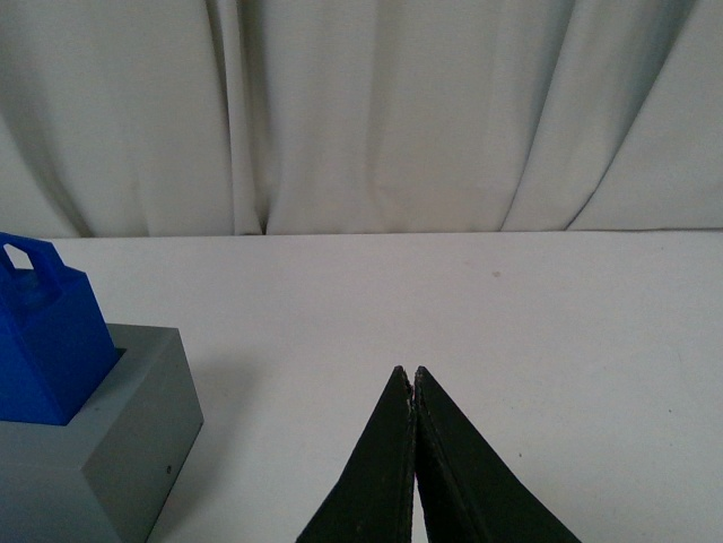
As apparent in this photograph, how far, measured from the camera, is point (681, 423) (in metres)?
0.32

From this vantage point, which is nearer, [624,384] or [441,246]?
[624,384]

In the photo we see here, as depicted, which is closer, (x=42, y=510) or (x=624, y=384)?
(x=42, y=510)

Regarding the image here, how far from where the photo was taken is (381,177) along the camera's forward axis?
1.647 ft

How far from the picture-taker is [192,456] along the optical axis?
0.954 feet

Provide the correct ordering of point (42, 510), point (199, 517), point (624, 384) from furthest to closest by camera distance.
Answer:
point (624, 384)
point (199, 517)
point (42, 510)

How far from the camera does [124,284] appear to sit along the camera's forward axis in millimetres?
459

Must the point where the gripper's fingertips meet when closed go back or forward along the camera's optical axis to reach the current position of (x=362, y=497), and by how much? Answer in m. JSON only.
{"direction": "back", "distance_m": 0.038}

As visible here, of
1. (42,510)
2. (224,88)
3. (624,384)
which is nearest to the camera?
(42,510)

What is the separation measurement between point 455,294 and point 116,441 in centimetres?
32.3

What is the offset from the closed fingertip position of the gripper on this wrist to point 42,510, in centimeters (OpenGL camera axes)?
(-15.4, -8.5, -10.4)

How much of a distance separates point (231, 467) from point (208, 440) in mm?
29

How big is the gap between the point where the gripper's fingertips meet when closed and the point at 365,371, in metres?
0.27

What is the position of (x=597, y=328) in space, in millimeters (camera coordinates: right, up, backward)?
(214, -47, -407)

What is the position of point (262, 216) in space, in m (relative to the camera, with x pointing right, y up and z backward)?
(-0.120, 0.073, -0.546)

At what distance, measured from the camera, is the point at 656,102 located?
43.5cm

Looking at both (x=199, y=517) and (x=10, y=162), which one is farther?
(x=10, y=162)

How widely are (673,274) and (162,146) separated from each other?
0.56m

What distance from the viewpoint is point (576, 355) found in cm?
37.7

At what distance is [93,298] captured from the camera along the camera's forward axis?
0.22 m

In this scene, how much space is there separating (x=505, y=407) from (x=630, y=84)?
1.133 ft

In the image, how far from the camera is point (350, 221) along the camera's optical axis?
0.54 meters

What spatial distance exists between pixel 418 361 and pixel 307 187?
0.24 m

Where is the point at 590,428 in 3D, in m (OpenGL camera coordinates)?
(0.161, -0.107, -0.315)

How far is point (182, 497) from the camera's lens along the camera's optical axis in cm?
26.7

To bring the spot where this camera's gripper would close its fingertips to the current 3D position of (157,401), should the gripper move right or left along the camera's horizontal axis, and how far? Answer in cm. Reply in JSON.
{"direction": "left", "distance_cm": 12.1}

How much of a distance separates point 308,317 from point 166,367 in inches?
6.92
